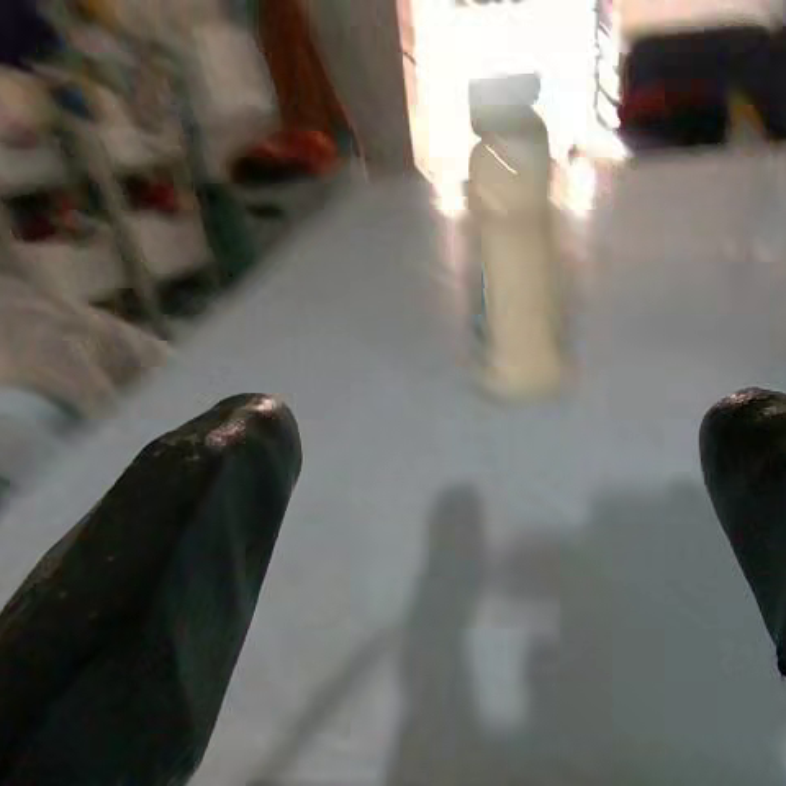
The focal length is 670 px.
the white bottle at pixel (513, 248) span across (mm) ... 33
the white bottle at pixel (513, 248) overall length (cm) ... 13.4
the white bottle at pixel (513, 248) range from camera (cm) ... 28.3
